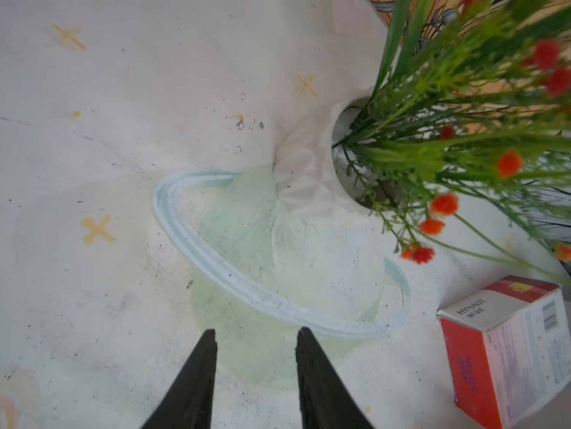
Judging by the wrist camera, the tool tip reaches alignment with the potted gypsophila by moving up.
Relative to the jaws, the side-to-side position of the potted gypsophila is 0.090 m to the right.
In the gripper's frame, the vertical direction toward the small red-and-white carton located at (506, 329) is down.
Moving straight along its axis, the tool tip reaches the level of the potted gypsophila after 0.034 m.
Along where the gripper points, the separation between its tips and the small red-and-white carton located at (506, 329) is 0.101 m.
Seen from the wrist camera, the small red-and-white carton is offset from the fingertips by 0.248 m to the right.
